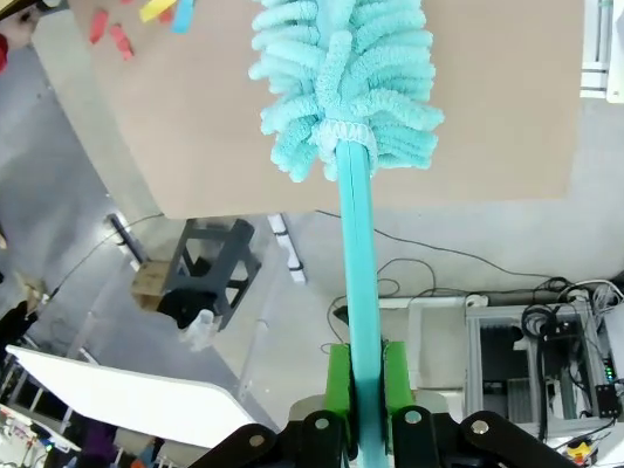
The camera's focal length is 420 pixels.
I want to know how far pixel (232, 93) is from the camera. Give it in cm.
The depth is 49.6 cm.
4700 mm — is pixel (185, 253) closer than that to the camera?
Yes
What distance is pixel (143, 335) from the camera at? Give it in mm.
Pixel (143, 335) sits about 2899 mm away.
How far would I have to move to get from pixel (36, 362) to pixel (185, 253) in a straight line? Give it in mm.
Looks like 902 mm.
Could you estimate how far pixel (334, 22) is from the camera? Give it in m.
Approximately 0.127 m.
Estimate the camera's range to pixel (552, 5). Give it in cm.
Approximately 34.1 cm.
